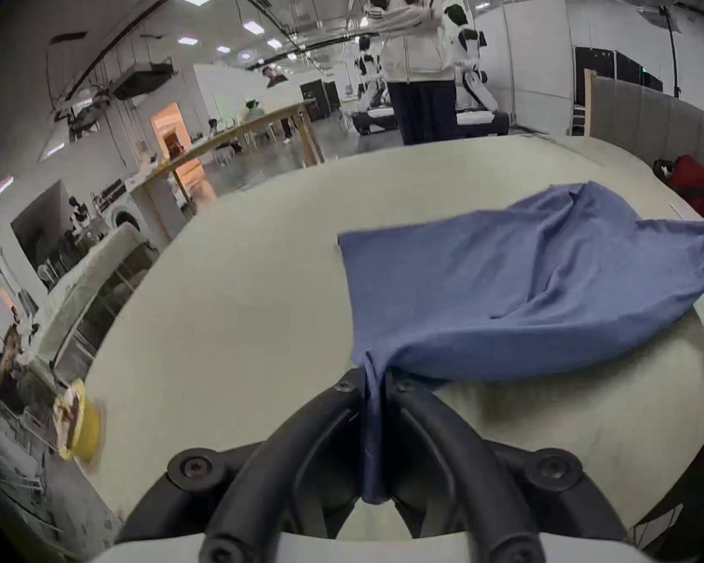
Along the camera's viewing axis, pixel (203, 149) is 1410 mm out.
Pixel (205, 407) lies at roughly 277 mm from the camera.
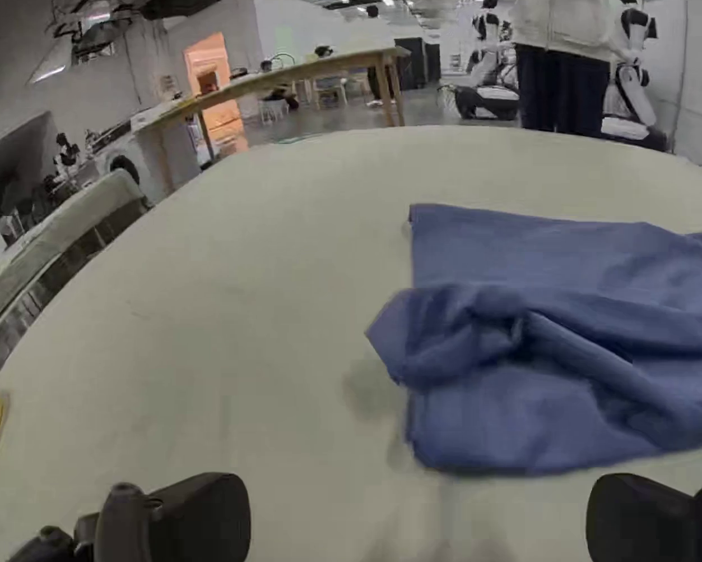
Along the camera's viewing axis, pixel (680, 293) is 166 mm out.
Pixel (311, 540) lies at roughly 119 mm from the camera.
